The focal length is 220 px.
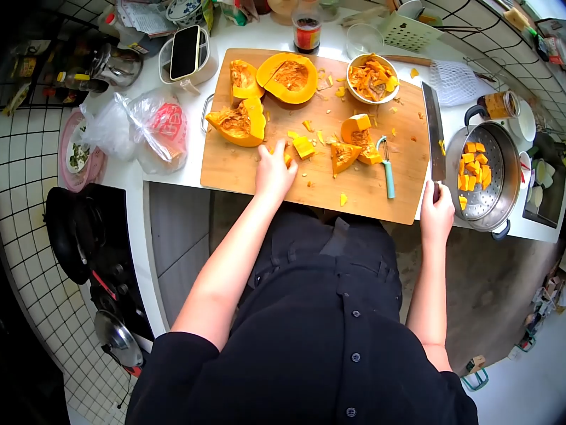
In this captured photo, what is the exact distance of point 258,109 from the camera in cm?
40.7

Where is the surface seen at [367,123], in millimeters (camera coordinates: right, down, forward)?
(161, -172, 374)

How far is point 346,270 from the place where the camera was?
318mm

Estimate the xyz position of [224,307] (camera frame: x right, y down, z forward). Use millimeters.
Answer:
(-92, 145, 306)

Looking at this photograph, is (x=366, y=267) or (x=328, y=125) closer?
(x=366, y=267)

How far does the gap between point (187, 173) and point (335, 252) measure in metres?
0.442

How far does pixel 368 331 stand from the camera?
0.589ft

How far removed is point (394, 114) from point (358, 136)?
0.449 feet

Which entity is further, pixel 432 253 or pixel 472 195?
pixel 472 195

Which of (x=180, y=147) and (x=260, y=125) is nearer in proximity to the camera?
(x=260, y=125)

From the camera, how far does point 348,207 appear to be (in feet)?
1.664

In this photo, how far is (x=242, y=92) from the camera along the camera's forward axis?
39.1 cm

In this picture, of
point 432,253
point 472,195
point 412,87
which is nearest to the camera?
point 432,253

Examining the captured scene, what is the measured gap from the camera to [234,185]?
51.7 cm

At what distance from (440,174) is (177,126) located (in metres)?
0.590

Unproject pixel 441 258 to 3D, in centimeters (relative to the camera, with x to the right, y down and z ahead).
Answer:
(28.0, 8.4, 30.7)

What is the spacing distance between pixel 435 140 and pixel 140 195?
30.27 inches

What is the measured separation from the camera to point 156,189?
68.2 centimetres

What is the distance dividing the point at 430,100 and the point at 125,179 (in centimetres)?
83.4

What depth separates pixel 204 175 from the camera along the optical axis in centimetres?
51.4

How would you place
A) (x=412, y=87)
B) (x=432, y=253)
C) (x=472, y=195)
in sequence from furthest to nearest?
(x=472, y=195), (x=412, y=87), (x=432, y=253)

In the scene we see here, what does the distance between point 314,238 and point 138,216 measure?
0.547 m

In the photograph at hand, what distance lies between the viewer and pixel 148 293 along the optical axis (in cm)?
65.4
